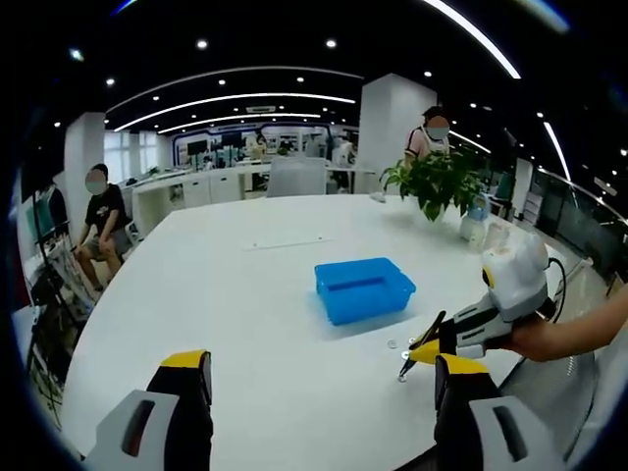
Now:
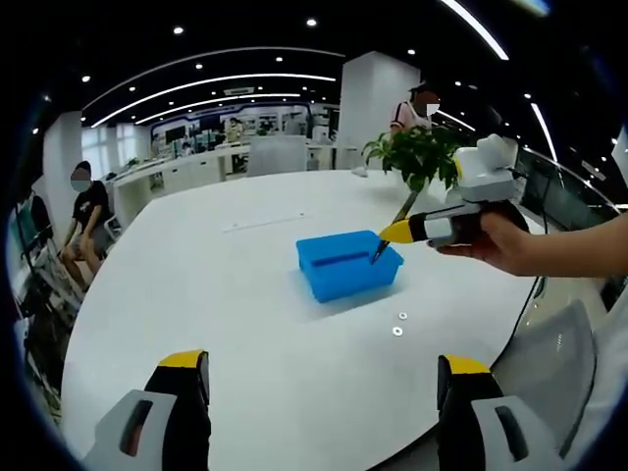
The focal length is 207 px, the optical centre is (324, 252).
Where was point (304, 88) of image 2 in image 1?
[324, 109]
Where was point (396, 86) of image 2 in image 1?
[414, 109]
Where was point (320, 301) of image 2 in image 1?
[334, 324]
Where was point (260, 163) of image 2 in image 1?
[280, 184]
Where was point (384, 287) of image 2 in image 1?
[396, 312]
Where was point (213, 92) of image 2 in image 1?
[235, 109]
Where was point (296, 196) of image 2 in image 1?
[315, 220]
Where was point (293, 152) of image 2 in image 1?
[313, 175]
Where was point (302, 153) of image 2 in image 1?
[322, 176]
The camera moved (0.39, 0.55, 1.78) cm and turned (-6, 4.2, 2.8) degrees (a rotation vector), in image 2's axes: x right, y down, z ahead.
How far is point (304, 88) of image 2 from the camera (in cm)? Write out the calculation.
In image 1: (324, 109)
Lens distortion: too large to triangulate
Depth by eye ≈ 410.1 cm
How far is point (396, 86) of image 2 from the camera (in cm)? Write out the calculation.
In image 1: (414, 109)
Lens distortion: too large to triangulate
Depth by eye ≈ 200.8 cm
